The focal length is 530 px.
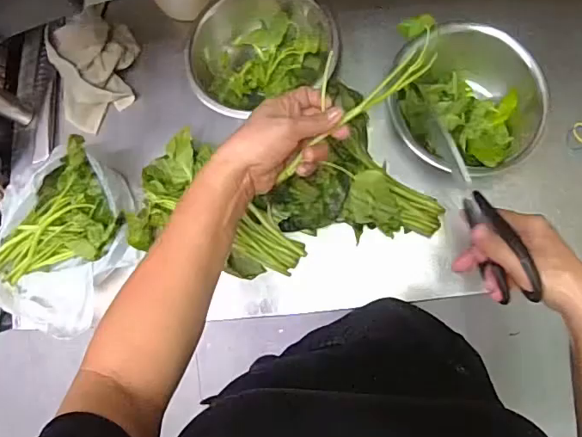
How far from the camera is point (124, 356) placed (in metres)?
0.377

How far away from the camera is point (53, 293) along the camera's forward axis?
25.52 inches

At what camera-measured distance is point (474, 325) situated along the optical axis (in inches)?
59.54

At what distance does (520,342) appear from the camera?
1350 millimetres

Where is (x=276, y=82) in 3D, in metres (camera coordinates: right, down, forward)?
(-0.020, -0.178, 0.676)

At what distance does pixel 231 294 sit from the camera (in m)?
0.962

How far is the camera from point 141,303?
1.300 ft

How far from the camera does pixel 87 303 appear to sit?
62.9 centimetres

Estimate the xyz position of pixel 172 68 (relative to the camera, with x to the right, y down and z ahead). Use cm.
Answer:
(-16.9, -21.0, 71.1)

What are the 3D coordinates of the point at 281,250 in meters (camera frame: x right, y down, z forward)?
(-0.012, 0.039, 0.638)

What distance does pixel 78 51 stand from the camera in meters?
0.690

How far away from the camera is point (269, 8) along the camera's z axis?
0.685 m
